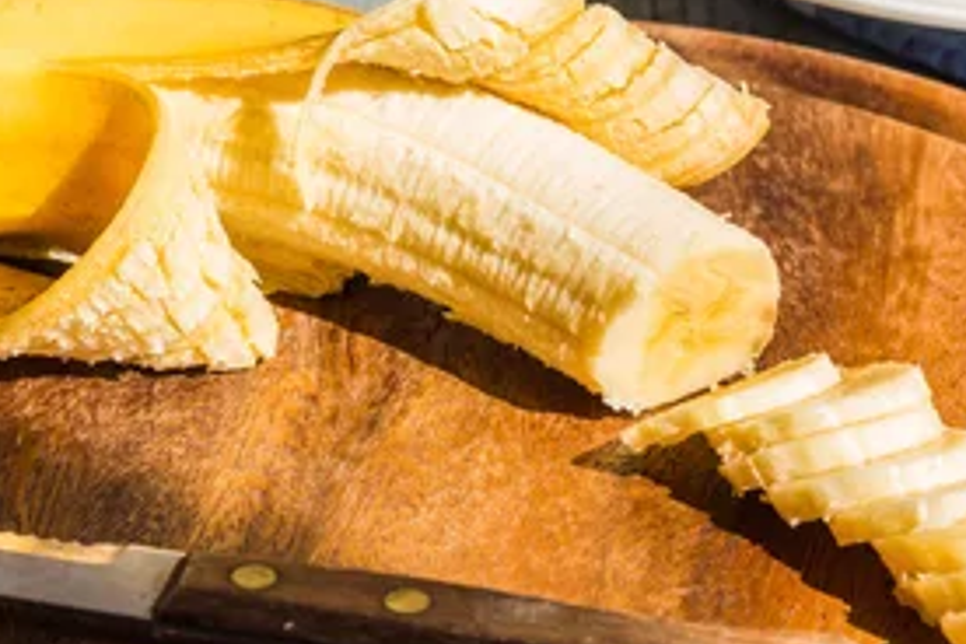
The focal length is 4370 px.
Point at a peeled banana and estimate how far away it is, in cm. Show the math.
Position in the image: (491, 229)
Edges: (169, 96), (771, 327)
Size in pixels = √((771 − 169)² + (327 − 96)²) = 645 px
Real size ≈ 9.7 cm
Depth = focal length × real size ÷ size in pixels = 4370 × 9.7 ÷ 645 = 65.7 cm
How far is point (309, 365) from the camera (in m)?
0.661
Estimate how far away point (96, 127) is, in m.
0.662
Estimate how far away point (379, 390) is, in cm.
65.7
